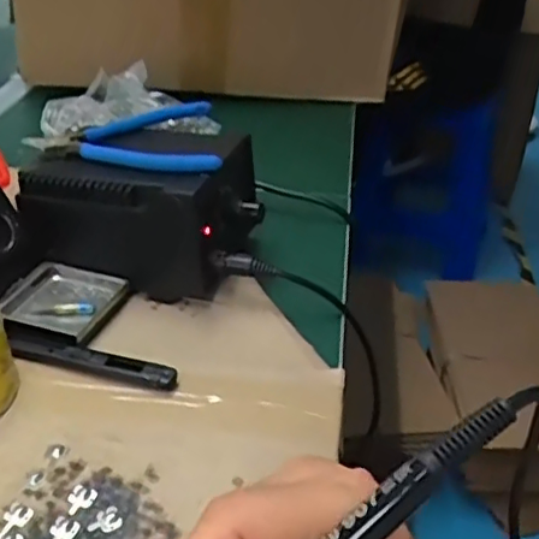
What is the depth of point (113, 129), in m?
0.506
